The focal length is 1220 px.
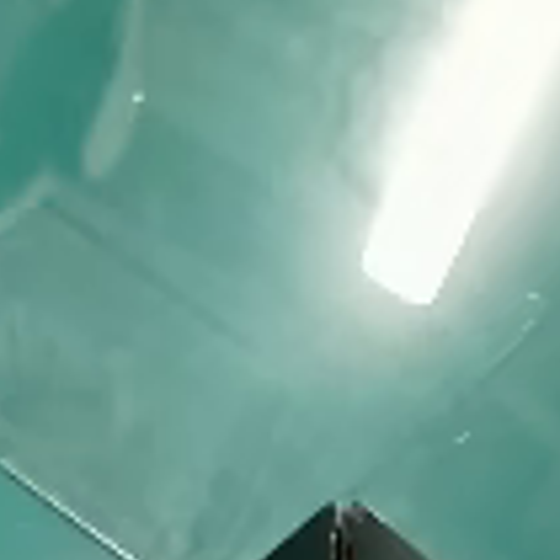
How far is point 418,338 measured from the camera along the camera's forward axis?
465 mm

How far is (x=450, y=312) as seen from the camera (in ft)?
1.50

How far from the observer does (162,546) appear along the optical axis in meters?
0.55

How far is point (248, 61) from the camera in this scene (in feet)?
1.55

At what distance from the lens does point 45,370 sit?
553 mm

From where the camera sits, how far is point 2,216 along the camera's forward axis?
545 millimetres

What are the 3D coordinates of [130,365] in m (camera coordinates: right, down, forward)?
(-0.065, 0.037, 0.530)

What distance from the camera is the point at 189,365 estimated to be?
517 millimetres

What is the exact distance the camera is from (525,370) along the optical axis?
44.7 centimetres

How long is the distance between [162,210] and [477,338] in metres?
0.14

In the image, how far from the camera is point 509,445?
1.499 feet

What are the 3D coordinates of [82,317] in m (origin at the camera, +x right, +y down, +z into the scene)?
(-0.087, 0.017, 0.537)

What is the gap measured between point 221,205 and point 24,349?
5.08 inches

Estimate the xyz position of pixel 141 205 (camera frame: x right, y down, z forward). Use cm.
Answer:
(-5.7, -3.1, 51.0)

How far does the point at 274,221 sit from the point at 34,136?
11.8 cm

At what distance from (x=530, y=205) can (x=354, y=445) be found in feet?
0.40

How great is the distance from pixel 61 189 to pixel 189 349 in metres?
0.09

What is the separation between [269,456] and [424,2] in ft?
0.63
